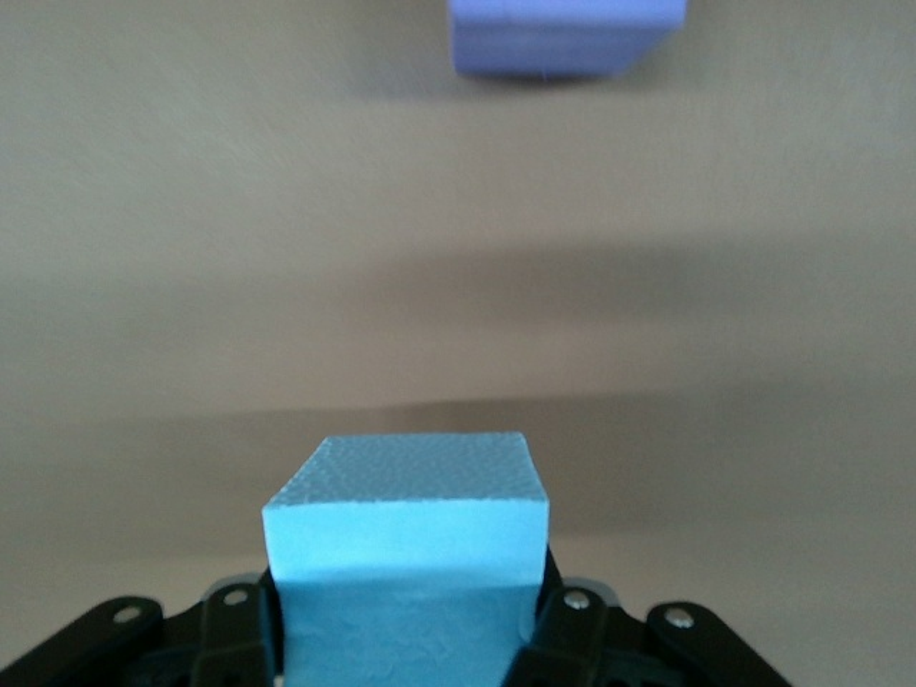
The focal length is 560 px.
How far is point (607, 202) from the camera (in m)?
0.208
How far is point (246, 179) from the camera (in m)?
0.203
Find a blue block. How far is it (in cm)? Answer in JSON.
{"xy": [408, 550], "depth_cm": 11.4}
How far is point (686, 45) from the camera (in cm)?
19.6
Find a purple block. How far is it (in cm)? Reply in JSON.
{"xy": [566, 35], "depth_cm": 15.2}
